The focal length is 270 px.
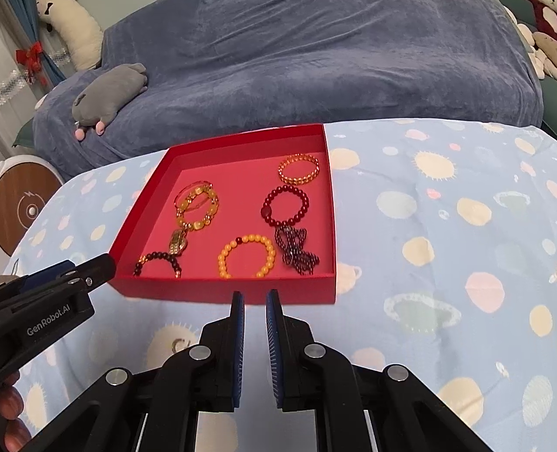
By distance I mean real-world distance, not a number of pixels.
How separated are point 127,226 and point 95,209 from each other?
20.8 centimetres

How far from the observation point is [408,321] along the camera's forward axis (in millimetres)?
204

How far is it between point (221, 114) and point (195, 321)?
76.4 cm

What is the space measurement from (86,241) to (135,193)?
121mm

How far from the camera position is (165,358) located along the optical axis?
21.8 centimetres

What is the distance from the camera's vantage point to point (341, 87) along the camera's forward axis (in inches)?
29.83

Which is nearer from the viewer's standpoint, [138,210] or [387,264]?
[387,264]

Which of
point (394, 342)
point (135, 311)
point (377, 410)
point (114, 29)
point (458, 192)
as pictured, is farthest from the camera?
point (114, 29)

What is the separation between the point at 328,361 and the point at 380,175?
1.005 feet

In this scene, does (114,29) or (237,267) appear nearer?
(237,267)

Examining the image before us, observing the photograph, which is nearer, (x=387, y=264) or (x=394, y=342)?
(x=394, y=342)

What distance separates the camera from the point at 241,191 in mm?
361

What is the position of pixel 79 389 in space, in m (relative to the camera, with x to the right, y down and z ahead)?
(-0.214, 0.180, 0.194)

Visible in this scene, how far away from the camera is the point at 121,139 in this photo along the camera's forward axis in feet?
2.96

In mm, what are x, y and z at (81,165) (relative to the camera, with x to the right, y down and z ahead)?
(-873, -285, 954)

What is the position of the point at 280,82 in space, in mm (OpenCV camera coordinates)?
(15, -470, 794)

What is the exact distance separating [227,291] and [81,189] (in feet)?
1.68

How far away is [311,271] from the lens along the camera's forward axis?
0.832ft

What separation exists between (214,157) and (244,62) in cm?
87.2

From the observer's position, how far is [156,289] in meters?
0.24

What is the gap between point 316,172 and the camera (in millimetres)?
348

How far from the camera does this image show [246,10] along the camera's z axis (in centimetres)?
94.1

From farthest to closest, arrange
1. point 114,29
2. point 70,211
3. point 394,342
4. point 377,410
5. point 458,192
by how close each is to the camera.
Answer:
point 114,29 > point 70,211 > point 458,192 > point 394,342 > point 377,410
